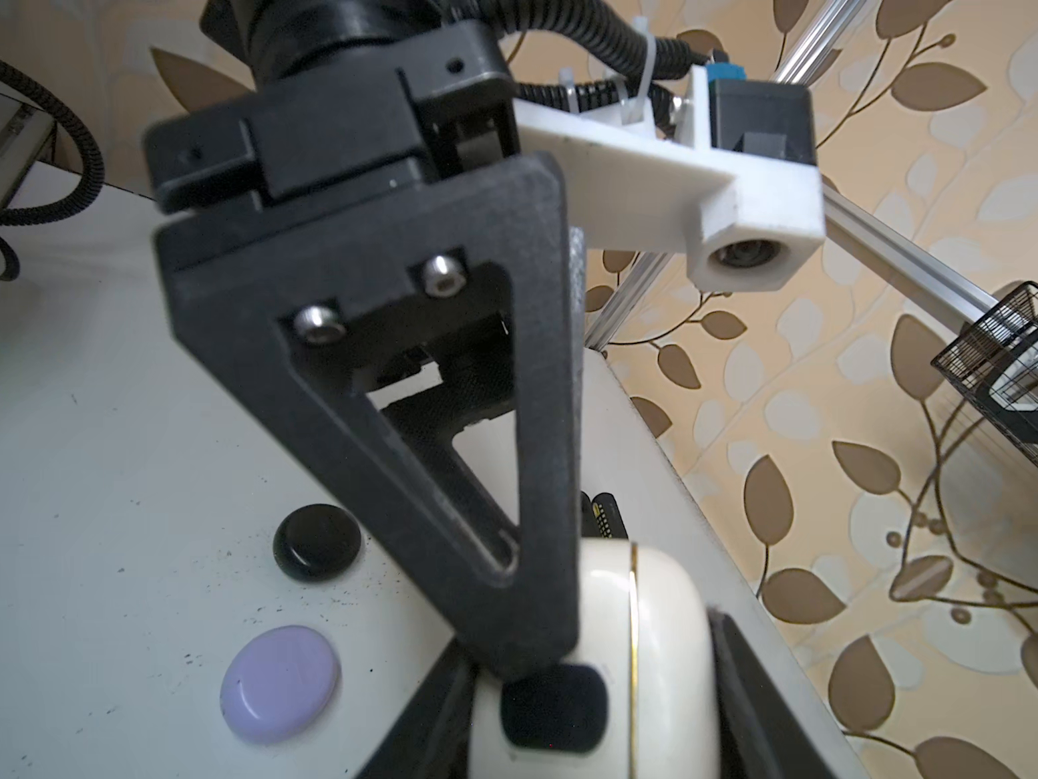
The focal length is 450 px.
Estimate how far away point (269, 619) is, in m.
0.257
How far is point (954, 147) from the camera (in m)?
0.566
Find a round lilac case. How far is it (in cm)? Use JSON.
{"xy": [282, 675], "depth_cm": 22.7}
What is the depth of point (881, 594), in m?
0.531
